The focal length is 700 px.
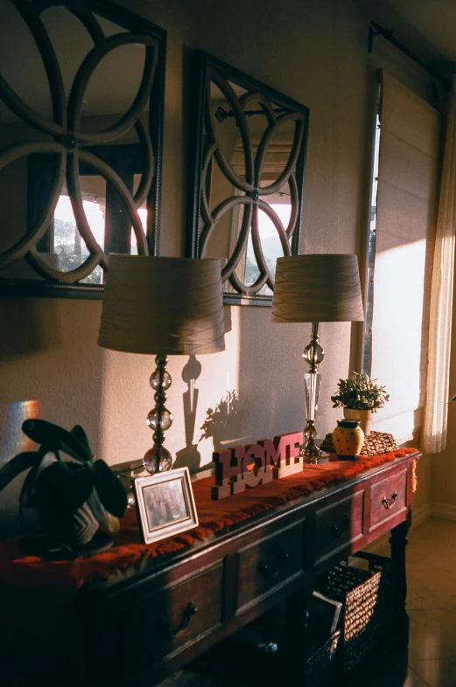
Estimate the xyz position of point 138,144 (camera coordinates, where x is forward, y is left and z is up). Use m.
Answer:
(1.96, 0.25, 0.56)

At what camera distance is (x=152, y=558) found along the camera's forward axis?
4.88 feet

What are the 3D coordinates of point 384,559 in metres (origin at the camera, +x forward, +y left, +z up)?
(2.74, -0.62, -0.85)

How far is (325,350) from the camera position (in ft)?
10.0

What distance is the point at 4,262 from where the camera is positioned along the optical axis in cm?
158

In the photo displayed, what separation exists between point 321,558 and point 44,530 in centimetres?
99

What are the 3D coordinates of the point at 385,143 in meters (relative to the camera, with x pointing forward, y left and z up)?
(3.41, -0.77, 0.98)

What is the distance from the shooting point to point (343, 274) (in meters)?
2.30

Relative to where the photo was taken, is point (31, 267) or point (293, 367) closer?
point (31, 267)

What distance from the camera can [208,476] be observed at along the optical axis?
2166 millimetres

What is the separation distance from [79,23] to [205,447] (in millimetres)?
1326

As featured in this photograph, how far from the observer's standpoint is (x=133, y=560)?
1.46m

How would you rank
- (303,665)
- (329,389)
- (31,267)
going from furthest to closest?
(329,389)
(303,665)
(31,267)

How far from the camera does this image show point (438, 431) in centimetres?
406

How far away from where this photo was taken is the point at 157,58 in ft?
6.51

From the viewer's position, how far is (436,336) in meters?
4.06

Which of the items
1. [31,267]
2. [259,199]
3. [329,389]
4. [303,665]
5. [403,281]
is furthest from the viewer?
[403,281]

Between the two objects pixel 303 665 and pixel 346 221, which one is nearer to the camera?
pixel 303 665

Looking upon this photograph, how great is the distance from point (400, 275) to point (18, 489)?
8.41 ft

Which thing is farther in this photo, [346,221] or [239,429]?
[346,221]

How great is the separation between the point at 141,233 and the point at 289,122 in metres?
1.01

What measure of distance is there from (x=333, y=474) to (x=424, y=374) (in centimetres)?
201

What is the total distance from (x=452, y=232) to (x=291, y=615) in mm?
2698
